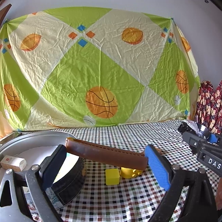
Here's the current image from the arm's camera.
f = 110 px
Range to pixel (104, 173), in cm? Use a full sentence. Pixel (104, 173) lies at roughly 21.7 centimetres from the camera.
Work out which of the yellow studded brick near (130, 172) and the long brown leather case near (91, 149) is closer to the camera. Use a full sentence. Comparing how far the yellow studded brick near (130, 172) and the long brown leather case near (91, 149) are from the camera, the nearer is the long brown leather case.
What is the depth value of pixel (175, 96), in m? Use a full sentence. Pixel (175, 96) appears at a camera distance of 0.576 metres.
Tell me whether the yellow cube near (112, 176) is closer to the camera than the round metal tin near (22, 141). Yep.
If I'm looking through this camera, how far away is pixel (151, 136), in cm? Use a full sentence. Measured from the camera, pixel (151, 136) is 41.6 centimetres away.
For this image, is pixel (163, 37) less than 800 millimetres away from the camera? Yep.
